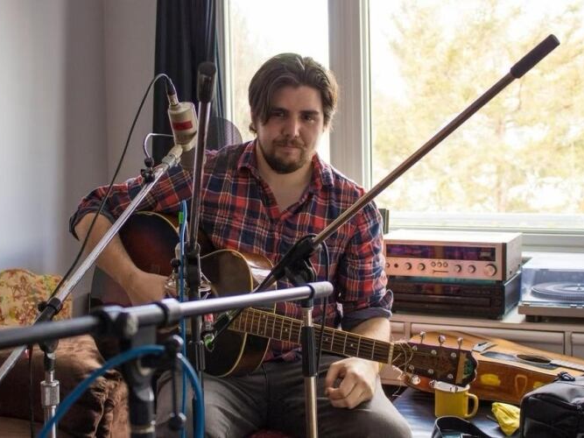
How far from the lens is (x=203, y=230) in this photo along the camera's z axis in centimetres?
200

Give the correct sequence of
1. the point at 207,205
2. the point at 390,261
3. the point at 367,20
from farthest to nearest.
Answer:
1. the point at 367,20
2. the point at 390,261
3. the point at 207,205

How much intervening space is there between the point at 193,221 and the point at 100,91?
90.2 inches

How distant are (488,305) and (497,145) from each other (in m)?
0.71

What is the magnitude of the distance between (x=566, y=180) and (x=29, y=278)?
6.54ft

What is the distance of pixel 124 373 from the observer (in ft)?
2.20

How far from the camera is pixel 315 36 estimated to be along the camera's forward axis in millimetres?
3077

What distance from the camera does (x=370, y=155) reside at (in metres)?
3.02

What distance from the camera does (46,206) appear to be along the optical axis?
2.93 metres

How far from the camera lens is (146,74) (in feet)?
10.7

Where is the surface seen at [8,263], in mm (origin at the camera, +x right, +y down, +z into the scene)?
(-1077, 168, 2751)

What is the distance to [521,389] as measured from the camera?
6.73 ft

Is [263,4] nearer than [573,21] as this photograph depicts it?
No

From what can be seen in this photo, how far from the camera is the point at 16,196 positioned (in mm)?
2763

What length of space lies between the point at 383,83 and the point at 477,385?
4.46ft

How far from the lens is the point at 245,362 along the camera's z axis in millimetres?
1803

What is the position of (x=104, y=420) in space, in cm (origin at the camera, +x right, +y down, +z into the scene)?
(-49, 52, 188)

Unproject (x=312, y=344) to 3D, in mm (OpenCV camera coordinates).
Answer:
(31, 197, 1138)

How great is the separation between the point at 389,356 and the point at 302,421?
0.27 metres

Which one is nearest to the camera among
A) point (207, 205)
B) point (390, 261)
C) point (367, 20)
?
point (207, 205)

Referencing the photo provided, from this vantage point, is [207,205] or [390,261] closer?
[207,205]

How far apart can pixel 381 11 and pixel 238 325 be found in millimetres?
1701

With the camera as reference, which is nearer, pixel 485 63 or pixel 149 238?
pixel 149 238
